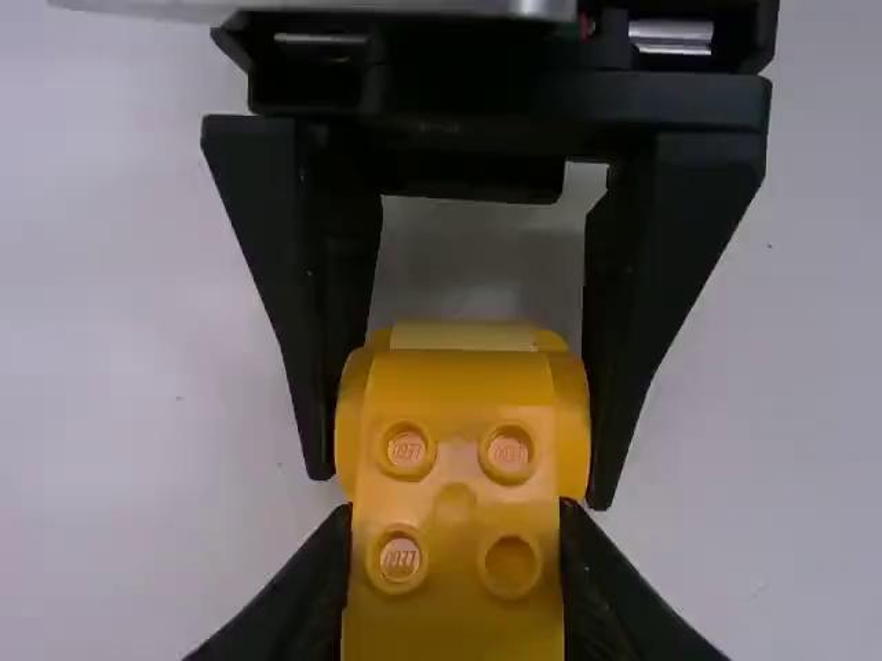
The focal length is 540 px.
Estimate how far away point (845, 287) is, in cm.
15.7
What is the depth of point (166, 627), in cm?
12.8
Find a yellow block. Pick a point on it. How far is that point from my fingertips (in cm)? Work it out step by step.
Where the fingertips would meet: at (455, 530), depth ≈ 9.5 cm
Yellow block: at (463, 441), depth ≈ 8.6 cm
Ahead = object depth - fingertip depth = 8.6 - 9.5 = -0.9 cm
Right of the fingertips ≈ 0.1 cm
Down from the fingertips ≈ -1.8 cm
Straight-line distance = √(ahead² + right² + down²) = √((-0.9)² + 0.1² + (-1.8)²) = 2.0 cm
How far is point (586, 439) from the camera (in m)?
0.102
